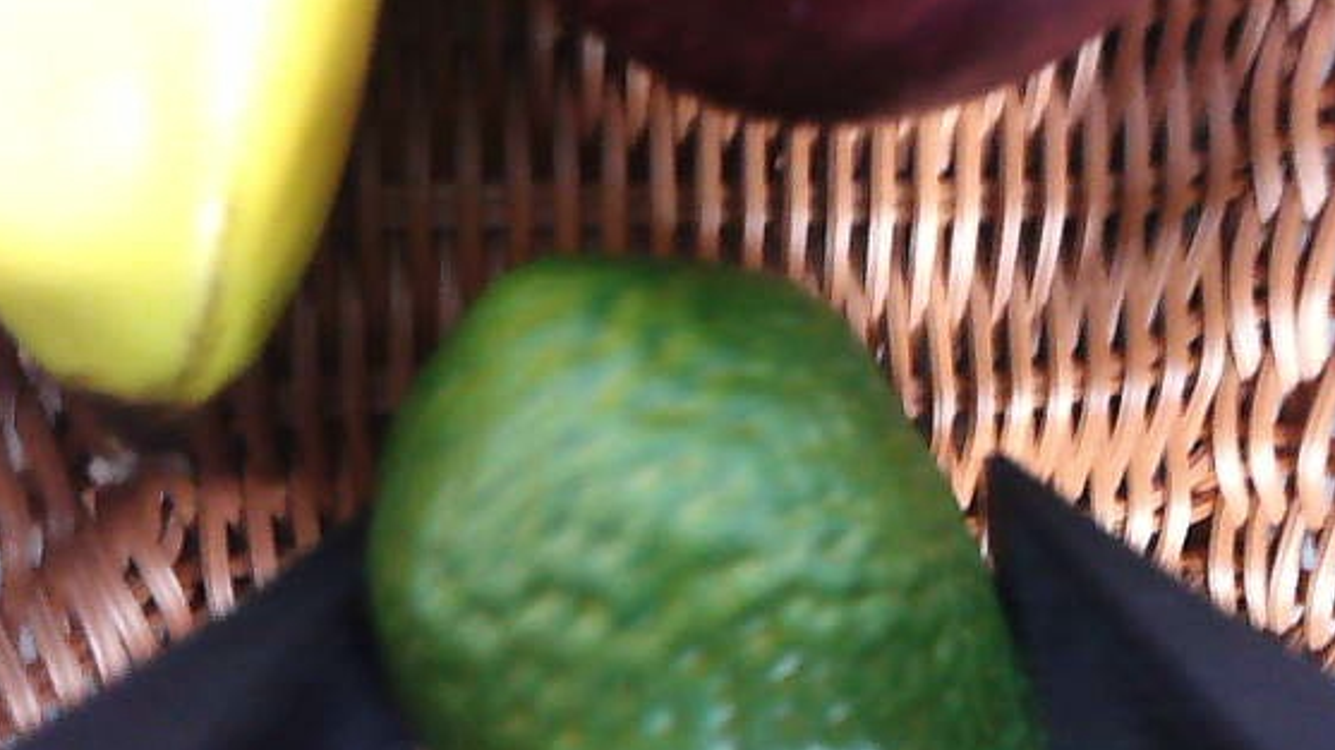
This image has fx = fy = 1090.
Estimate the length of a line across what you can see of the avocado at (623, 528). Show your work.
Real size ≈ 5.0 cm
Endpoints: (372, 528), (967, 528)
Apparent size = 967 − 372 = 595 px
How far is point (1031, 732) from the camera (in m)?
0.09
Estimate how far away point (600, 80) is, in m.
0.13
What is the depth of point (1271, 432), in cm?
14.2
